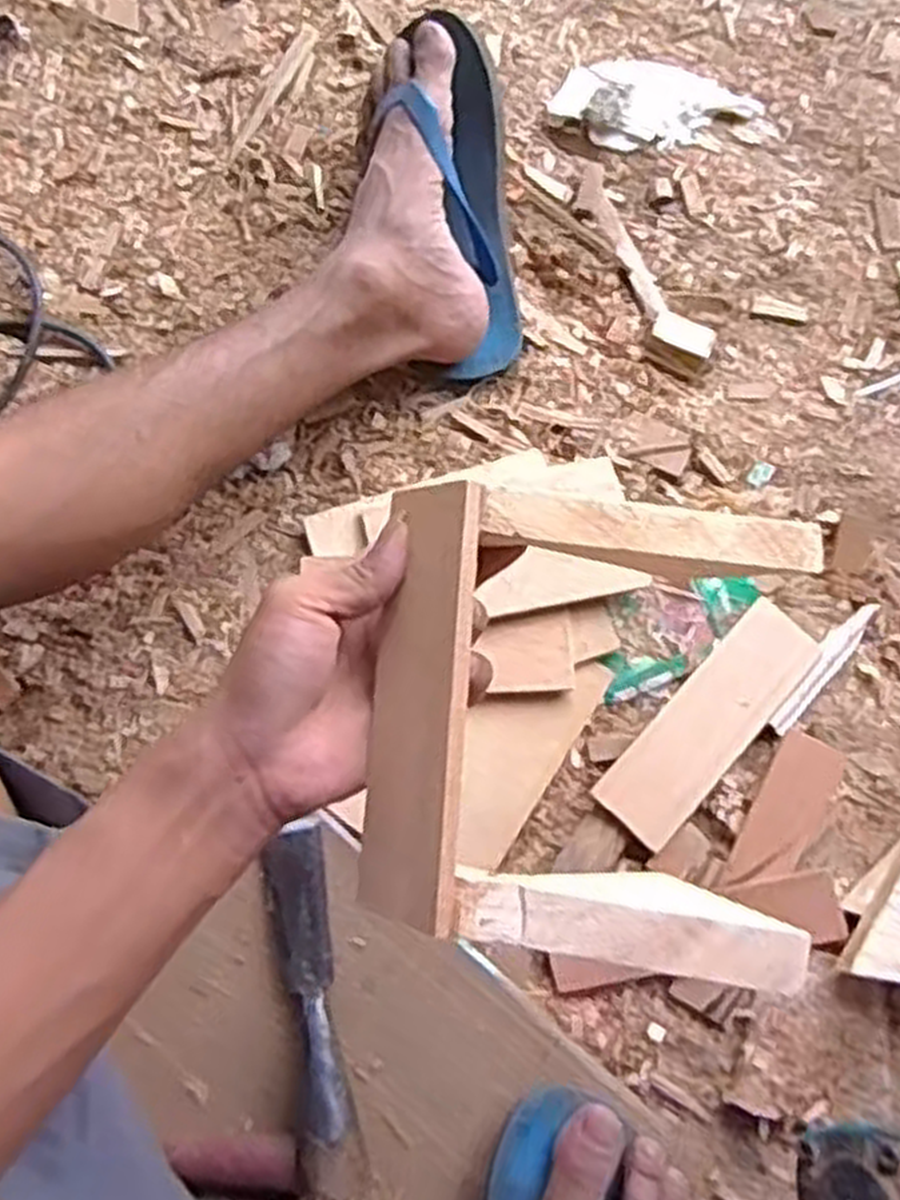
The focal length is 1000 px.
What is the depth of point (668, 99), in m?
0.74
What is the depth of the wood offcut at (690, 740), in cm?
59.7
